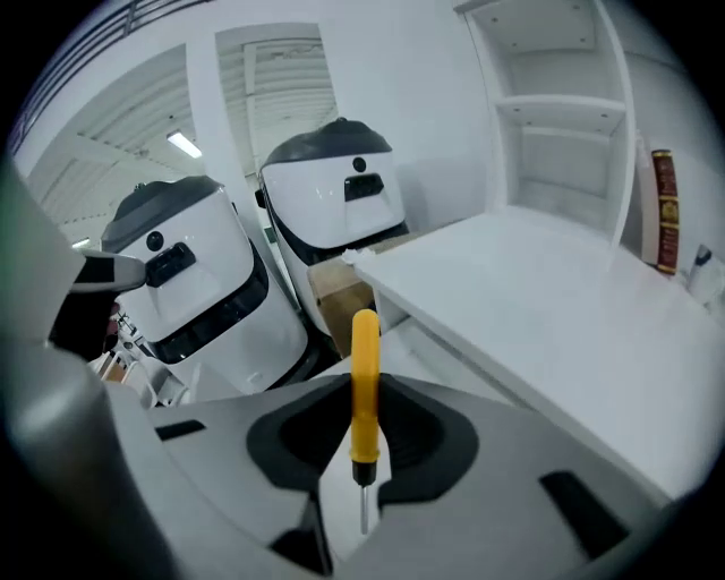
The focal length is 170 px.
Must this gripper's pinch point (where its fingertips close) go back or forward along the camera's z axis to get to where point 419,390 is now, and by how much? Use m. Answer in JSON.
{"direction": "back", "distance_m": 0.026}

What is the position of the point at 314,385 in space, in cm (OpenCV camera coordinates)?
(-2.8, 5.4, 8.6)

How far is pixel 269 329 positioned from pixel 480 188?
0.958 metres

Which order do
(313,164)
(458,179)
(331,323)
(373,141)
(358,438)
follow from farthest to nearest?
(458,179) → (373,141) → (313,164) → (331,323) → (358,438)

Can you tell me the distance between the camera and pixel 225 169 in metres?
0.778

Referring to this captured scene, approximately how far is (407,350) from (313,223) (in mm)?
482

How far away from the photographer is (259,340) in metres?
0.572

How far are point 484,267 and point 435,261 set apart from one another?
0.057 meters

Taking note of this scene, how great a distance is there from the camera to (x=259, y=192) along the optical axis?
0.705 meters

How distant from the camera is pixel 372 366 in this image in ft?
0.339

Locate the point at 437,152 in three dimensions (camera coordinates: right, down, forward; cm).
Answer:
(30.5, -57.8, 57.9)

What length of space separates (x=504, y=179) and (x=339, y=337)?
0.554m

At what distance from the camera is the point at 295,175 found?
0.455m

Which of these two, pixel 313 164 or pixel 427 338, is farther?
pixel 313 164

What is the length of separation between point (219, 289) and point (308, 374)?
0.534 metres

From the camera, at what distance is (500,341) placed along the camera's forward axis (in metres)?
0.097

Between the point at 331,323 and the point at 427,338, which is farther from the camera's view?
the point at 331,323

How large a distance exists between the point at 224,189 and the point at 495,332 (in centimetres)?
78.3

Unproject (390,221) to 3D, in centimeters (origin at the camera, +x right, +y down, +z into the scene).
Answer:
(10.1, -27.6, 67.0)

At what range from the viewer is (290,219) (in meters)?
0.560

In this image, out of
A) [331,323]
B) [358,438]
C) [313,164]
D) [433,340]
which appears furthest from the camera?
[313,164]

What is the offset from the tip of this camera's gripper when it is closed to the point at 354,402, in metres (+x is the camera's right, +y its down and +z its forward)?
(0.000, 0.021, -0.008)

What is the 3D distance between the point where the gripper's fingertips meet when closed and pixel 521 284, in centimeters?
17.0

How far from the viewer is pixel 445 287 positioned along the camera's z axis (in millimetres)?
156

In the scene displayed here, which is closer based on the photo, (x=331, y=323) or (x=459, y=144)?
(x=331, y=323)

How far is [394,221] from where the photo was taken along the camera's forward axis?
0.683 m

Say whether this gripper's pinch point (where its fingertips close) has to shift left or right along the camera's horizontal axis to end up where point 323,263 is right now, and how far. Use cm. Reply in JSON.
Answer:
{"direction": "left", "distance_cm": 10.5}
